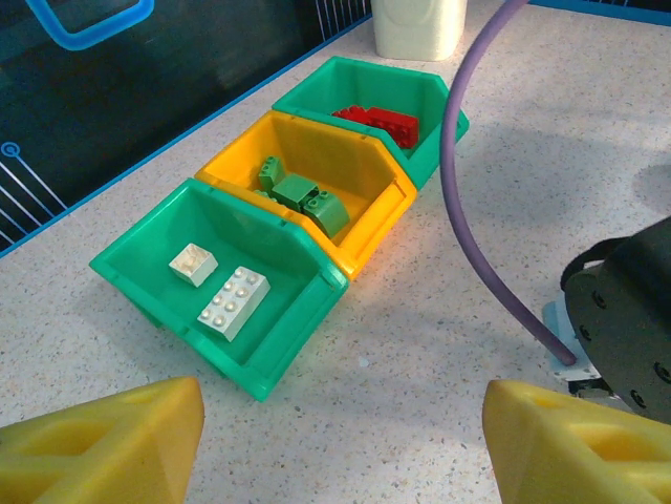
Q1. Which one's closer to my fingers, the green plastic bin at pixel 267,357 or the yellow-orange plastic bin at pixel 362,226?
A1. The green plastic bin

